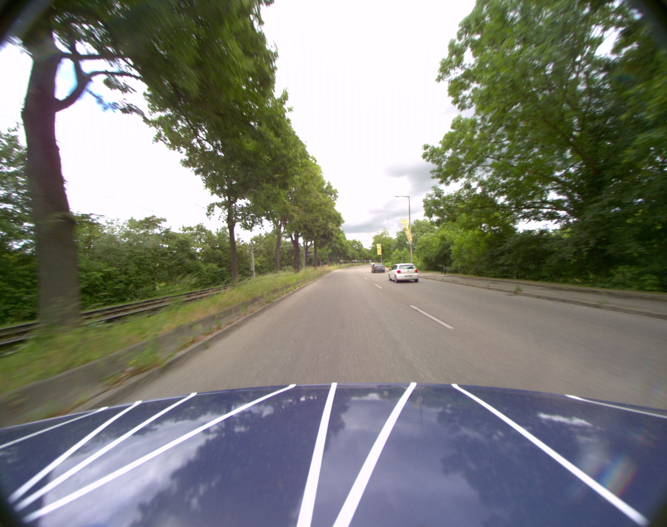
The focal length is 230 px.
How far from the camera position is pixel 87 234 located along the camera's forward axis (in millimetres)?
4848

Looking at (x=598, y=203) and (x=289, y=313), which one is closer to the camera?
(x=289, y=313)

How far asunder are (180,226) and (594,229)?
40.3 metres

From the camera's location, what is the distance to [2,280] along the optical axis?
41.2 feet

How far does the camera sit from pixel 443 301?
360 inches

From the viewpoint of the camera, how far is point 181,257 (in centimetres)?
2494

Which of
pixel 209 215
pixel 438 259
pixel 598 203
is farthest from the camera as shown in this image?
pixel 438 259

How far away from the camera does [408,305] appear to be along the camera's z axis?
861 cm

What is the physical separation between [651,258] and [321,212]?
64.3ft

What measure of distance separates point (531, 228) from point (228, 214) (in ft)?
61.7

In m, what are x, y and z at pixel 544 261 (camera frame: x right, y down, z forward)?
(11.25, -0.25, 12.58)

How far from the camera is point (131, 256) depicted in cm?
1929

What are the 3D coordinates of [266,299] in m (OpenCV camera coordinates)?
(-2.65, 1.30, 9.11)

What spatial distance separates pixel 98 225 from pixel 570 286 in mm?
17008

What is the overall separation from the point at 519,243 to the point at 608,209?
368cm

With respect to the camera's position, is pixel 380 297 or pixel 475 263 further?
pixel 475 263

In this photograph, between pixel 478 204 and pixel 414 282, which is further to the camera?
pixel 414 282

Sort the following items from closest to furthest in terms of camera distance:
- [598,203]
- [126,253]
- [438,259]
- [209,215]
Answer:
1. [209,215]
2. [598,203]
3. [126,253]
4. [438,259]

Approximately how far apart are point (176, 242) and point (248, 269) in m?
19.0

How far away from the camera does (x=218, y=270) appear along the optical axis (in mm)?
32429

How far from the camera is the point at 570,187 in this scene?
11.1m

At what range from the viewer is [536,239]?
485 inches

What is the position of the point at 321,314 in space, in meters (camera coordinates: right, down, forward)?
(-0.46, 1.62, 7.80)
